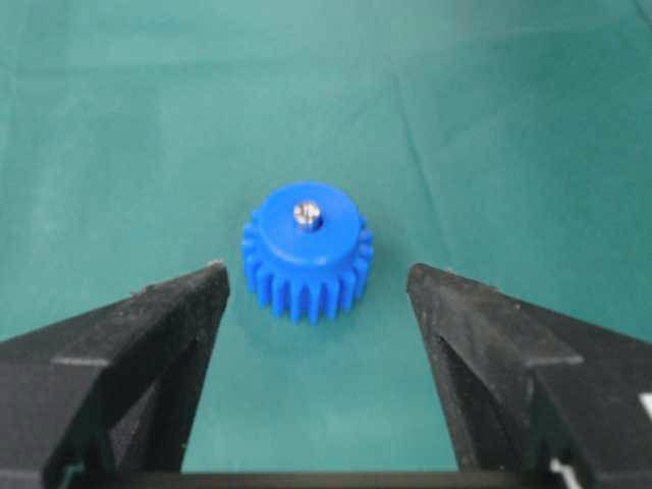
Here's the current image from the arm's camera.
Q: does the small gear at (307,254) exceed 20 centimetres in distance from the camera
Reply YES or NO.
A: YES
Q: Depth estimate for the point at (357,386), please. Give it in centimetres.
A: about 31.5 centimetres
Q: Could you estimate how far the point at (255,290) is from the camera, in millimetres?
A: about 337 millimetres
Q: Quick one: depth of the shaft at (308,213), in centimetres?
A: about 30.6 centimetres
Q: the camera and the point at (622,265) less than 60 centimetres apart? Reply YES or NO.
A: YES
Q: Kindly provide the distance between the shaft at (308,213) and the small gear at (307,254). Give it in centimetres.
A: about 1.9 centimetres
